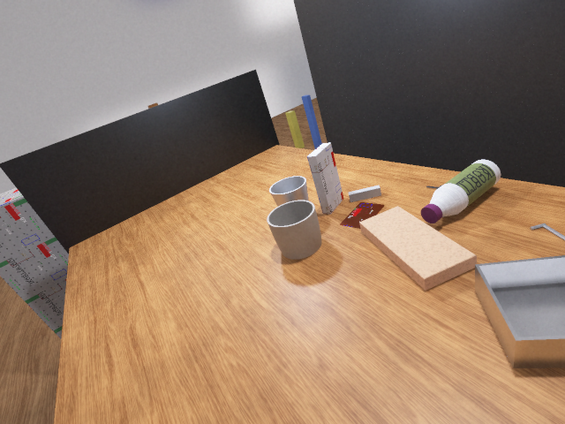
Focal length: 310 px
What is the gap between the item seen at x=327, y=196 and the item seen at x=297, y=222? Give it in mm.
64 millimetres

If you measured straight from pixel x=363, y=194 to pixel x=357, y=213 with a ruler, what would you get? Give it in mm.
55 millimetres

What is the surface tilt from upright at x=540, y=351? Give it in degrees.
0 degrees

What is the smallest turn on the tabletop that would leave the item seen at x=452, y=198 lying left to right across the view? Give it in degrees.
33 degrees

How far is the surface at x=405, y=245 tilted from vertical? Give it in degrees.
90 degrees

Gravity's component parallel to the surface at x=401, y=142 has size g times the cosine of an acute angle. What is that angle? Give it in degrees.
0 degrees

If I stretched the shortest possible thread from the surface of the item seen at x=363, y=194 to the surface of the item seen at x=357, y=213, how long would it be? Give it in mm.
9 millimetres

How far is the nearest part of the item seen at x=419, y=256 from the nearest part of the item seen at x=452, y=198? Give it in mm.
9 millimetres

